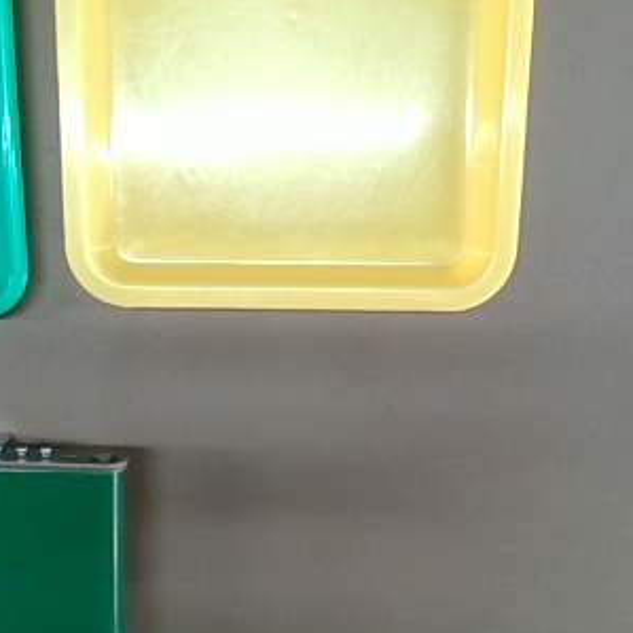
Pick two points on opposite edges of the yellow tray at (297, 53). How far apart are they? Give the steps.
Actual span ≈ 26.5 cm
Opposite edges: (60, 95), (526, 95)
Span in pixels = 526 − 60 = 466 px
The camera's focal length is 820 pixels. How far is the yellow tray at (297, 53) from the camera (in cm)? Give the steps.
Depth = focal length × actual span ÷ span in pixels = 820 × 26.5 ÷ 466 = 46.6 cm
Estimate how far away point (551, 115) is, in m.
0.484
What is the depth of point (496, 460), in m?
0.527
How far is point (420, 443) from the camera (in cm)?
52.5
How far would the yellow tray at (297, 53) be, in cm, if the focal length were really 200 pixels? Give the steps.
Depth = focal length × actual span ÷ span in pixels = 200 × 26.5 ÷ 466 = 11.4 cm
